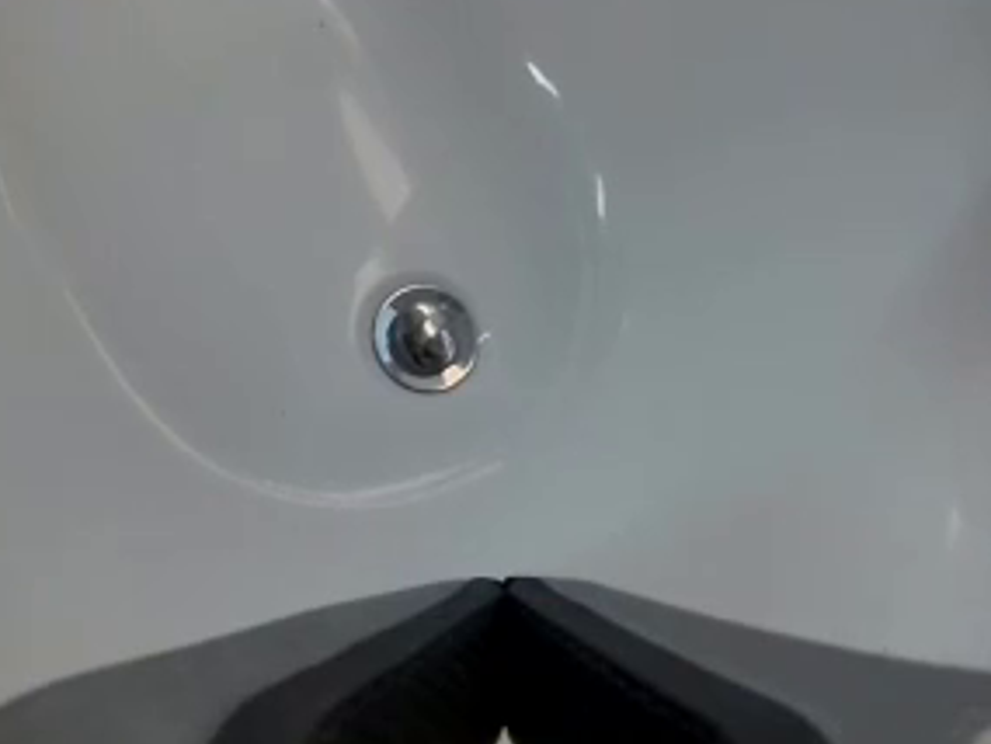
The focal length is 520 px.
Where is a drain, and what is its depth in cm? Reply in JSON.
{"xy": [422, 338], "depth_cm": 32.3}
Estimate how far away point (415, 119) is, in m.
0.33
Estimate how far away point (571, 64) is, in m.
0.33
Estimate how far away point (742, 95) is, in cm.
30.7
